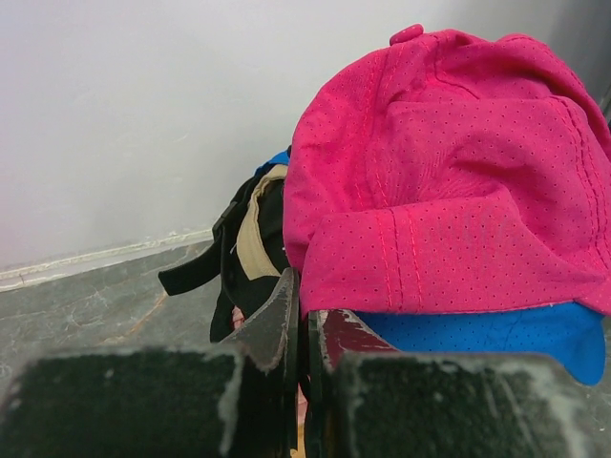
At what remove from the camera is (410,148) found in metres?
0.135

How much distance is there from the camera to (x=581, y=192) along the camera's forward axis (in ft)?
0.414

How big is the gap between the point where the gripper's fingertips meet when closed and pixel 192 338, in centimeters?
28.4

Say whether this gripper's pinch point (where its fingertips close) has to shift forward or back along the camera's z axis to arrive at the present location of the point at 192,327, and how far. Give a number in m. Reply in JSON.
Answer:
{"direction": "forward", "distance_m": 0.248}

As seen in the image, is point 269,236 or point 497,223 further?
point 269,236

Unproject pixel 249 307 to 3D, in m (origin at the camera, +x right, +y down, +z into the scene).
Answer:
(-0.028, 0.036, 0.169)

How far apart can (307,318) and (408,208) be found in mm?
50

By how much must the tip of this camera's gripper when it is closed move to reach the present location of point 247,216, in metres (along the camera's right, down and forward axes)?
(-0.031, -0.026, 0.045)

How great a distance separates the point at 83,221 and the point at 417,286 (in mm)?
442

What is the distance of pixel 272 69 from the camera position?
0.393m

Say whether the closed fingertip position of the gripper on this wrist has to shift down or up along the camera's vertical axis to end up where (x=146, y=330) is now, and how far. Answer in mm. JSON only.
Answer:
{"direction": "down", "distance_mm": 90}

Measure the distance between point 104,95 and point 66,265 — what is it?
0.227 m

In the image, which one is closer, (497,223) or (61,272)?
(497,223)

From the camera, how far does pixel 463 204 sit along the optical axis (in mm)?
119

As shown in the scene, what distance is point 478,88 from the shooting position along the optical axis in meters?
0.148

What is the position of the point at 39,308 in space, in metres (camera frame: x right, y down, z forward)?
(-0.309, 0.091, 0.419)

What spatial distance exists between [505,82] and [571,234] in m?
0.064

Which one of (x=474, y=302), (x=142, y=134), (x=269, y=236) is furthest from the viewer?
(x=142, y=134)

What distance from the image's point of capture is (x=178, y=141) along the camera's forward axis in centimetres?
40.8

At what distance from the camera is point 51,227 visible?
16.83 inches

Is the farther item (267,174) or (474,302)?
(267,174)

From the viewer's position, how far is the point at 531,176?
0.419ft

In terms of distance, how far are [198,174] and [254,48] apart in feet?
0.510

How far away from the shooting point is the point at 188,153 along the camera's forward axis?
0.420m

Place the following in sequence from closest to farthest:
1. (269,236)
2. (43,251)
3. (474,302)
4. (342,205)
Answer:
(474,302), (342,205), (269,236), (43,251)

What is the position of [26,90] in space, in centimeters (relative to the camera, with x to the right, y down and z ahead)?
(-25.9, -12.6, 33.5)

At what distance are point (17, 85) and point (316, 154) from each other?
1.119ft
